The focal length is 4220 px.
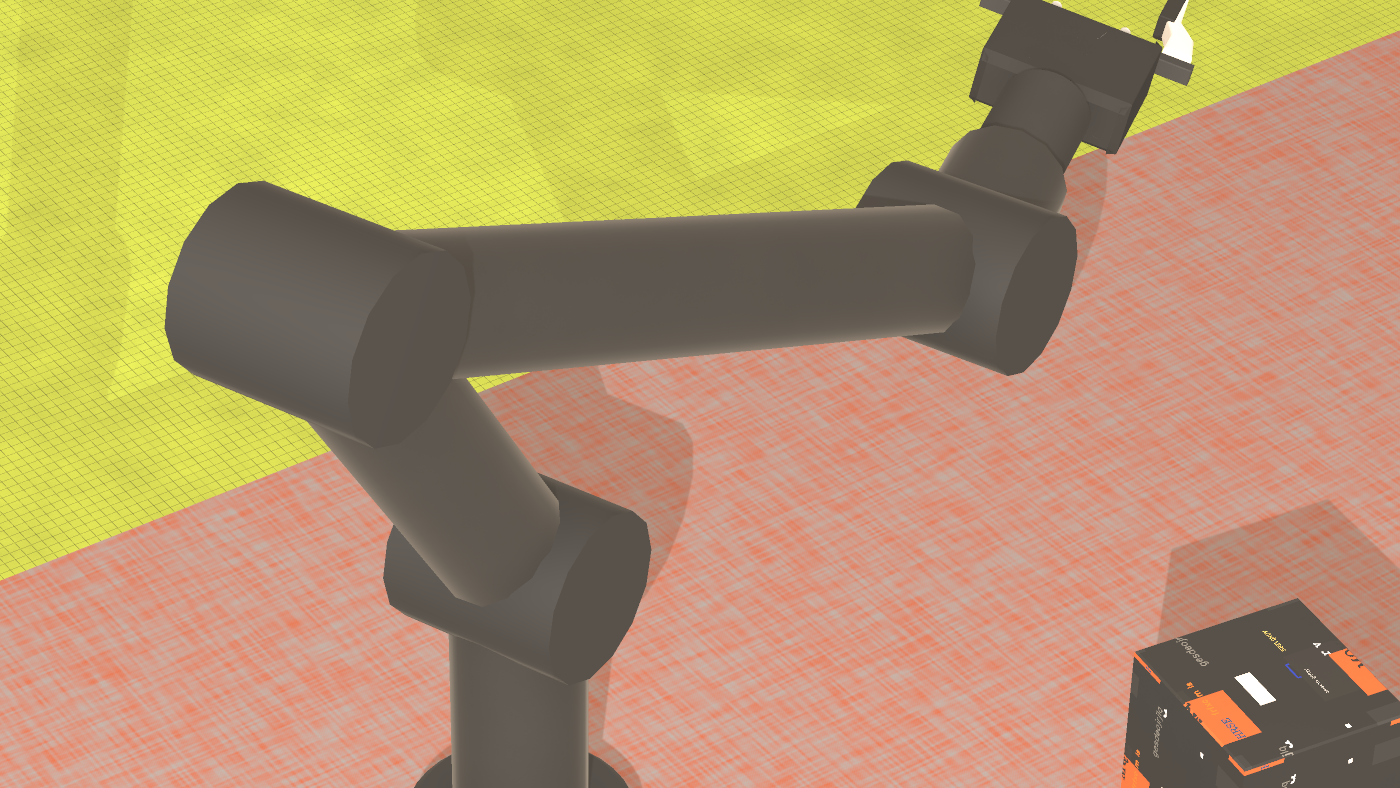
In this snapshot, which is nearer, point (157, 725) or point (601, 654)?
point (601, 654)

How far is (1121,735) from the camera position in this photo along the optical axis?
1827mm

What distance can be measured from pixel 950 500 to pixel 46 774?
0.442 m

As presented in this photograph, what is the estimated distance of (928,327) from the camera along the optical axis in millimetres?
1766

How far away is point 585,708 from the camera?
1692mm

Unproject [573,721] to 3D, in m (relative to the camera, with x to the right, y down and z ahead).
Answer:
(-0.051, 0.131, 1.683)

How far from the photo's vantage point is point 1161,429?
79.01 inches

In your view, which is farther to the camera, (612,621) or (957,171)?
(957,171)

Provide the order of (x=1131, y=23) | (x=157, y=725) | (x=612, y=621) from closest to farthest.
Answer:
(x=612, y=621) → (x=157, y=725) → (x=1131, y=23)

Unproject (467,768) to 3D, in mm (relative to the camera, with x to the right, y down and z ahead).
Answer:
(-94, 151, 1695)

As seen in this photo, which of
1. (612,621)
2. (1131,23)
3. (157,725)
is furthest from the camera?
(1131,23)

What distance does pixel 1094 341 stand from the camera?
2.064 m

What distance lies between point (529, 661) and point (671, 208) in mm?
2084

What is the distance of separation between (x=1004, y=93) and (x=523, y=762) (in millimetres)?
406

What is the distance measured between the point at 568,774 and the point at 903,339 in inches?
17.19

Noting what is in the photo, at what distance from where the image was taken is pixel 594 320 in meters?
1.550

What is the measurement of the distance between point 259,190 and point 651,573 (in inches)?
19.45

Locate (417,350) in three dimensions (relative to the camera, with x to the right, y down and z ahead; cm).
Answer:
(-9.7, -1.5, 145.0)

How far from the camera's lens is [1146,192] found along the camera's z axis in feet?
7.127

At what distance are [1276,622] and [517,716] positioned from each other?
1.003 ft

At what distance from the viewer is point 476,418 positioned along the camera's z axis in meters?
1.533

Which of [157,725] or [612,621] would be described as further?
[157,725]

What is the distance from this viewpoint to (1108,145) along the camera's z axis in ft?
6.257
